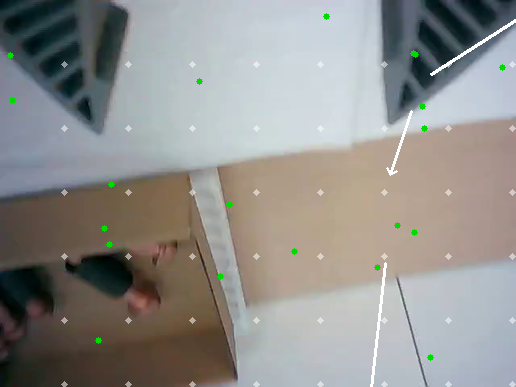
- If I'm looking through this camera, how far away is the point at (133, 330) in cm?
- 29.6 centimeters.
